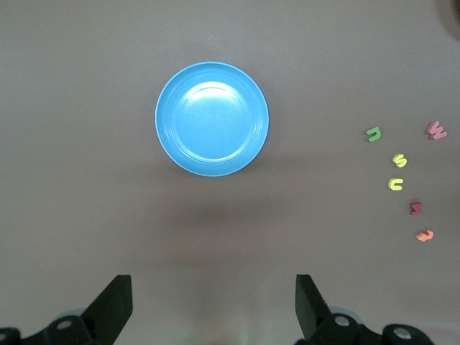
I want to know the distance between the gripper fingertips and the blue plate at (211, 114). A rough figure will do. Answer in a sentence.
Measured from the fingertips, the blue plate at (211, 114) is 15 inches away.
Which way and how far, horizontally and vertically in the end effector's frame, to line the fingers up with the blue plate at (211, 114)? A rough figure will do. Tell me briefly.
Move the gripper 1 inch left and 6 inches up.
